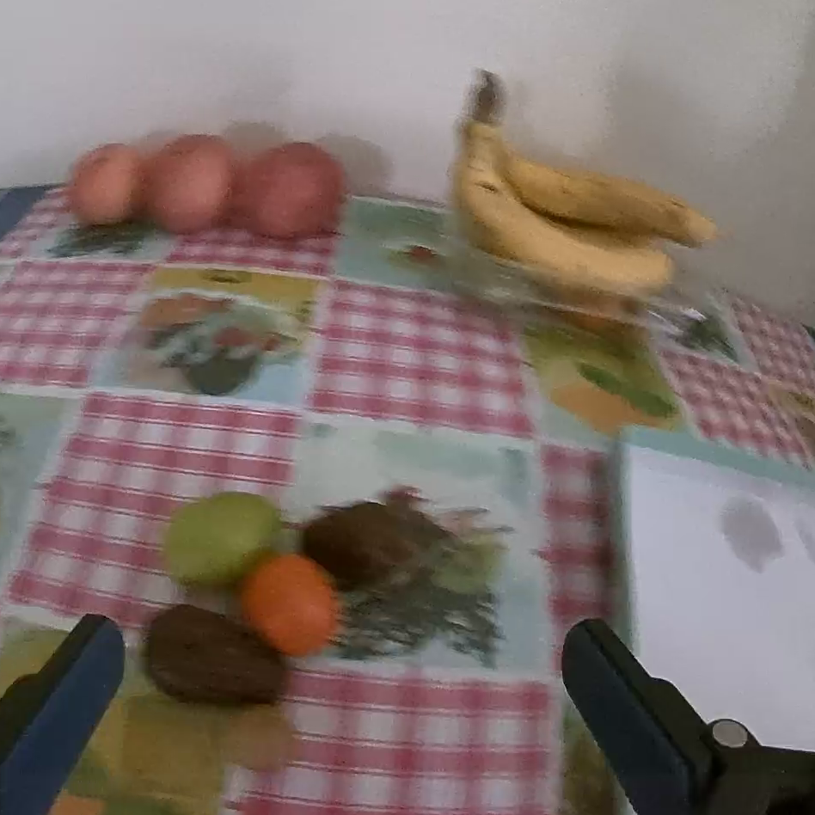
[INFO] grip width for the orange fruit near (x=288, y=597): 3.8 cm
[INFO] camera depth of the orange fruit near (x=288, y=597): 18.3 cm
